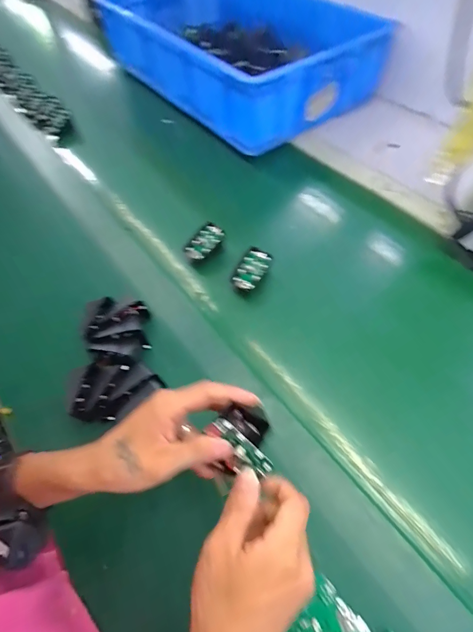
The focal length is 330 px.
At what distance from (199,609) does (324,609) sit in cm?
15.1

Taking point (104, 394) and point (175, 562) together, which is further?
point (104, 394)

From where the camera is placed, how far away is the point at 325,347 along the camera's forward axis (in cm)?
67.3

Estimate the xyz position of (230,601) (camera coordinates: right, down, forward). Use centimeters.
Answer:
(-0.4, 18.5, 21.7)

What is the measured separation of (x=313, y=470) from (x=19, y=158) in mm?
889

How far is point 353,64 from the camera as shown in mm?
700

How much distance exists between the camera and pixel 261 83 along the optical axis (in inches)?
24.70

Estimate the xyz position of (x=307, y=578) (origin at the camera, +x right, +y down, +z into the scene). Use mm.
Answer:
(49, 182, 231)

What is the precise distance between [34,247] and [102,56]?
88.2cm

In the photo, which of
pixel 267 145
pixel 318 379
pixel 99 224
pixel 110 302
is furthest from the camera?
pixel 99 224

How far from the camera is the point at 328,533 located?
0.352 m

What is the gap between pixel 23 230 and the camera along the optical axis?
94.5 cm

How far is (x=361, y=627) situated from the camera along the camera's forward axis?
30.2 centimetres

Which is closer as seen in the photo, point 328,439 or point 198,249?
point 328,439

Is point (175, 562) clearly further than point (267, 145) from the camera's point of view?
No

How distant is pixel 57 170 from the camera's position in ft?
2.932

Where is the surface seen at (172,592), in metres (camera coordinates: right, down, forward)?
(-0.066, 0.282, 0.340)

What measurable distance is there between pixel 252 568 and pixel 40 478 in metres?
0.187

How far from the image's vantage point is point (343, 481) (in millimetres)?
374

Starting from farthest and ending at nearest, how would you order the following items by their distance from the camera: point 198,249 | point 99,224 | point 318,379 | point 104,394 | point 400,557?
1. point 99,224
2. point 318,379
3. point 198,249
4. point 104,394
5. point 400,557

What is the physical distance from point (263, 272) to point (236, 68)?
78.0 centimetres

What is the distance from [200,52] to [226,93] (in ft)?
1.038

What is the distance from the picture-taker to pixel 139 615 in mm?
334
